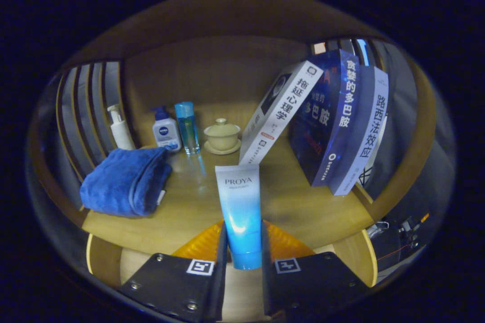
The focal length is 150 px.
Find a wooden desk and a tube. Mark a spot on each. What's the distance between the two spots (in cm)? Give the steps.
Wooden desk: at (295, 202), depth ≈ 21.2 cm
Tube: at (240, 211), depth ≈ 11.9 cm
Offset in the image plane ≈ 8.4 cm
Depth offset = 21.2 - 11.9 = 9.3 cm
Distance = √(offset in the image plane² + depth offset²) = √(8.4² + 9.3²) = 12.5 cm
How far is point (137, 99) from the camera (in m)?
0.279
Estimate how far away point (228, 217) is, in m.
0.120
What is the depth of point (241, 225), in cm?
11.9
